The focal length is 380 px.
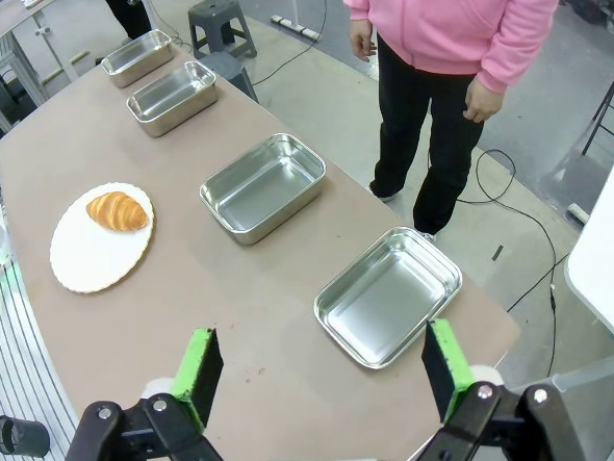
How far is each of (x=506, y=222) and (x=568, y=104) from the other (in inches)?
45.30

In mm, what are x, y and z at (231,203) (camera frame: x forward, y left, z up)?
(622, 127, 46)

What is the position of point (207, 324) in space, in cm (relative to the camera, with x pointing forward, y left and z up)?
(52.0, 14.4, -13.6)

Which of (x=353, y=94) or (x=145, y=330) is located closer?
(x=145, y=330)

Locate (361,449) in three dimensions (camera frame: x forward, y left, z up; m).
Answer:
(0.420, -0.070, -0.278)

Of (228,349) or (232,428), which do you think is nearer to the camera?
(232,428)

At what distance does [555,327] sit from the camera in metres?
1.29

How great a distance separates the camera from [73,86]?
872 mm

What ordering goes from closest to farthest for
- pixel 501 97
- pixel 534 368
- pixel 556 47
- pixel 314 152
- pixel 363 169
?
1. pixel 314 152
2. pixel 501 97
3. pixel 534 368
4. pixel 363 169
5. pixel 556 47

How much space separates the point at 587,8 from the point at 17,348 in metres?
3.85

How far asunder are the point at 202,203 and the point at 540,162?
5.916ft

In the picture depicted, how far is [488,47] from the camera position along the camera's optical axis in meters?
0.70

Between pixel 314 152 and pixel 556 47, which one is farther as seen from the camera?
pixel 556 47

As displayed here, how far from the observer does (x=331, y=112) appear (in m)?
2.01

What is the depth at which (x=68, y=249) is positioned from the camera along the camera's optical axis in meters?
0.59

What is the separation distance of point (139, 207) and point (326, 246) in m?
0.32

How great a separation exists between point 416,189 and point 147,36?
1306 millimetres

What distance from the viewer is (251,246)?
1.904ft

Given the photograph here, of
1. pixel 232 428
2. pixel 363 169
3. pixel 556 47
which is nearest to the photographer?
pixel 232 428

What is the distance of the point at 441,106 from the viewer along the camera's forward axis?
0.95m

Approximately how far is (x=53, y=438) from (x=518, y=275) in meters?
1.69

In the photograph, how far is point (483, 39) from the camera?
2.197 feet

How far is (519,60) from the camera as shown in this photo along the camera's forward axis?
0.64m
